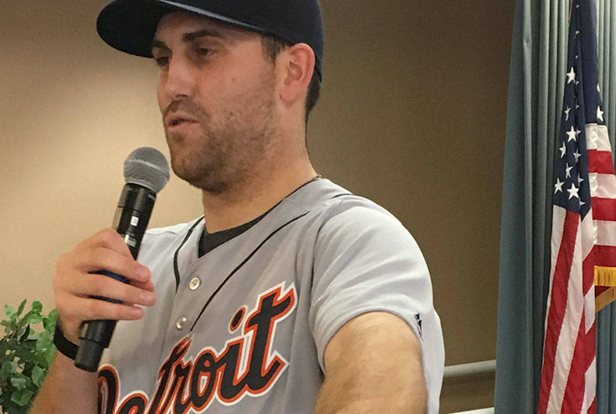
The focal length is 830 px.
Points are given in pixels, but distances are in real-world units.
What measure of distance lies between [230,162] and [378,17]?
379cm

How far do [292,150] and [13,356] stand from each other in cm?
234

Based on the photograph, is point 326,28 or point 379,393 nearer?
point 379,393

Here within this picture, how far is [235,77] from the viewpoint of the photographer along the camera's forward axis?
105cm

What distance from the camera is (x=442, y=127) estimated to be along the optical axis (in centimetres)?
485

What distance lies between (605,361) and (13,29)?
2.94 m

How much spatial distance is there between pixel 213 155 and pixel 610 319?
2.09m

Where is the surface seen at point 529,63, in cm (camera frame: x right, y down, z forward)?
(71, -46, 268)

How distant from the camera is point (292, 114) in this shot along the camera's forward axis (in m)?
1.11

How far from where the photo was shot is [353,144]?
15.3ft

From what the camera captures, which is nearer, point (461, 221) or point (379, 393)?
point (379, 393)

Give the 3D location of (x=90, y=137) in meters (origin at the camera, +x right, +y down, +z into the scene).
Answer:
(-1.07, -0.34, 4.05)

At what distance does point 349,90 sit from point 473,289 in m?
1.40

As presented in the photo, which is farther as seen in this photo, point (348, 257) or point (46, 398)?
point (46, 398)

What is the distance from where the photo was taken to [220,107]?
41.2 inches

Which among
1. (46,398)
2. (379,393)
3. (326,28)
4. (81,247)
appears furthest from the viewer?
(326,28)

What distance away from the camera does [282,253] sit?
97cm

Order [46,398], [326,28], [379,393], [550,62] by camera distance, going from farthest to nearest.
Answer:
[326,28] > [550,62] > [46,398] > [379,393]

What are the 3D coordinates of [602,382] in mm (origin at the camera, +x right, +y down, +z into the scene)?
(983, 586, 2778)

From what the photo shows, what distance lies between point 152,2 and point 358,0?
12.1ft

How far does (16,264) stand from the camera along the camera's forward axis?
392 cm

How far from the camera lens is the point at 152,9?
110 centimetres

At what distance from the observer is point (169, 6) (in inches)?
41.2
